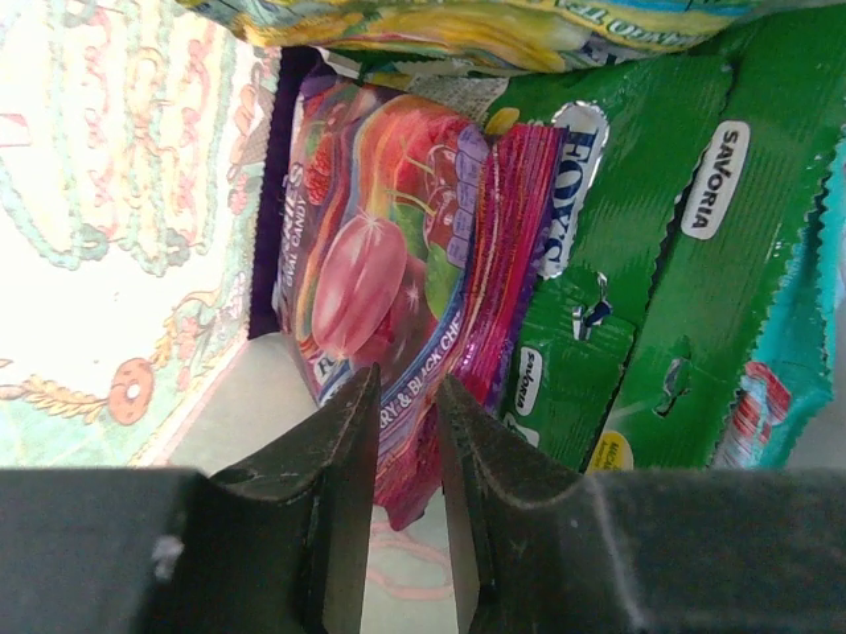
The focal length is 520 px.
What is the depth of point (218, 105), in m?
0.180
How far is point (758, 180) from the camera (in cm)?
10.3
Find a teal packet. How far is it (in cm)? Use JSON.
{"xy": [807, 330], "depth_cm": 10.1}
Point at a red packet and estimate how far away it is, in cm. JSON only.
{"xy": [395, 251], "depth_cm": 16.7}
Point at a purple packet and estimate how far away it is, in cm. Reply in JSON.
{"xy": [269, 198], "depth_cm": 22.9}
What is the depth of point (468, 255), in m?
0.151
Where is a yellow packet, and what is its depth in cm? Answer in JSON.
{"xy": [502, 27], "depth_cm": 12.0}
